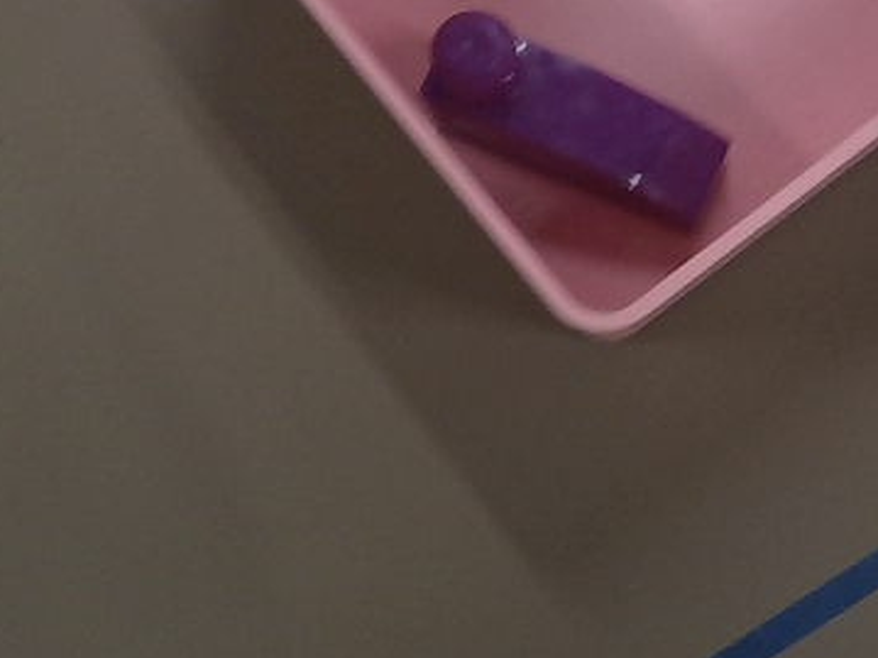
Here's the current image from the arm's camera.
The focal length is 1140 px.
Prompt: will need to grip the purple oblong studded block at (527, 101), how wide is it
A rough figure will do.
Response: 0.04 metres

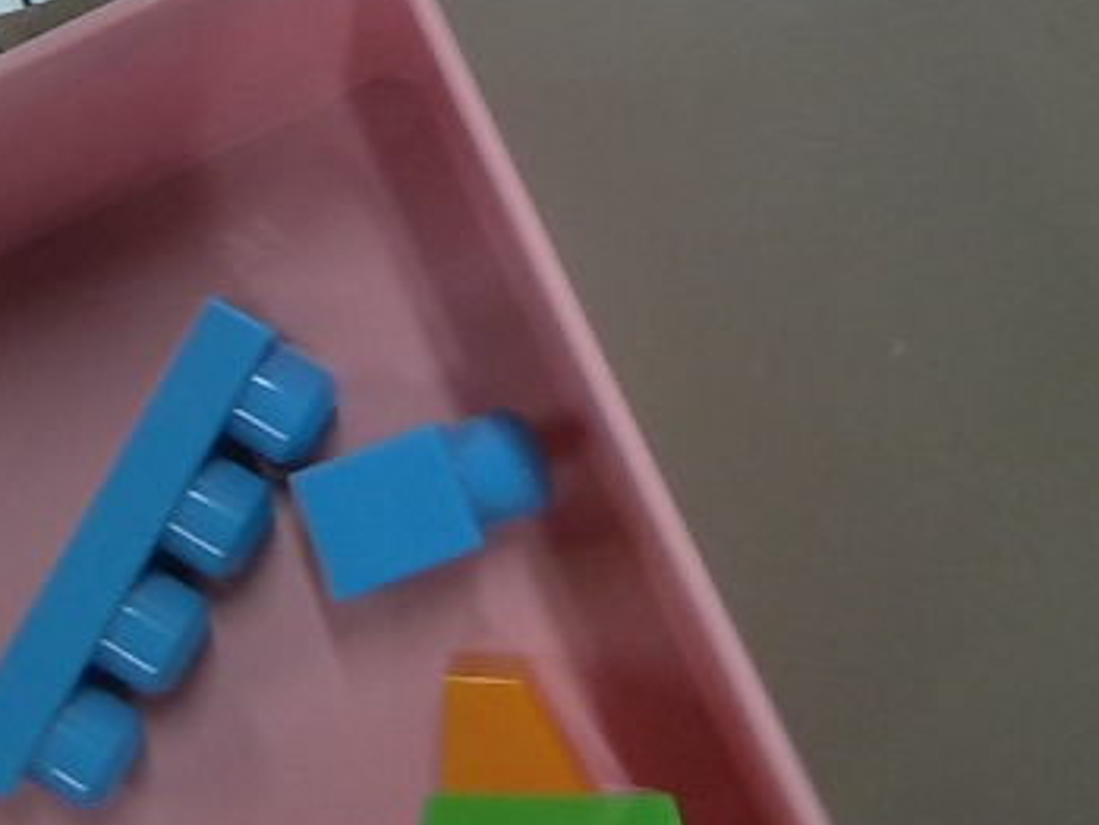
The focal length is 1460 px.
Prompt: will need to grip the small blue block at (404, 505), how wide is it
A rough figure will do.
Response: 0.03 metres

